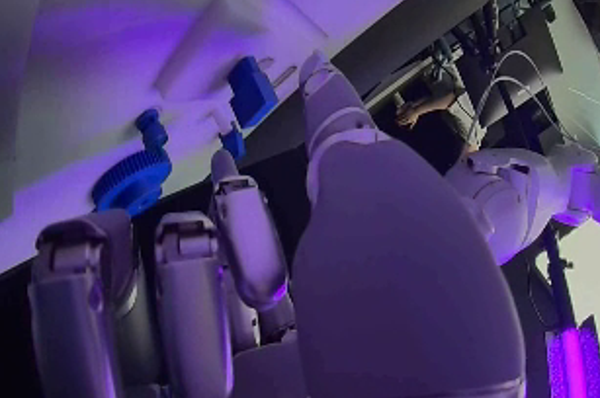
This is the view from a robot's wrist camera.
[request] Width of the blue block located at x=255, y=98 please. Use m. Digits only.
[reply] 0.022
